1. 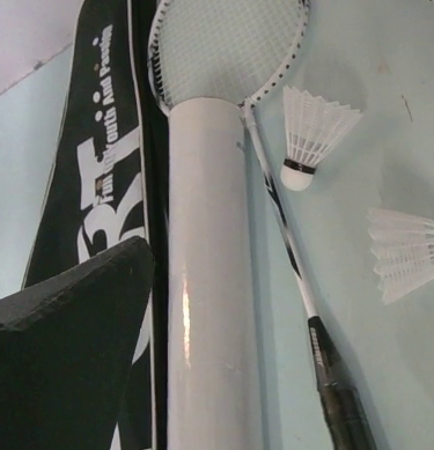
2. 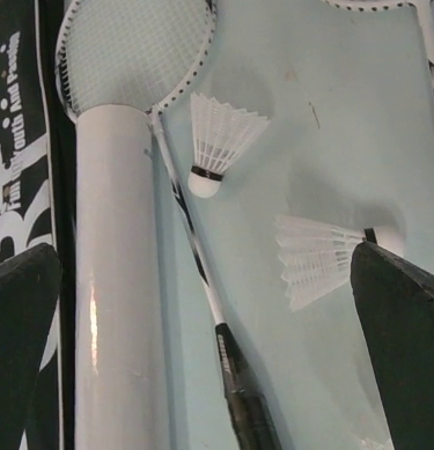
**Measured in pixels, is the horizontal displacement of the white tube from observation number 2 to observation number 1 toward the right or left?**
Right.

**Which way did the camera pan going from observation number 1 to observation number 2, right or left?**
Right.

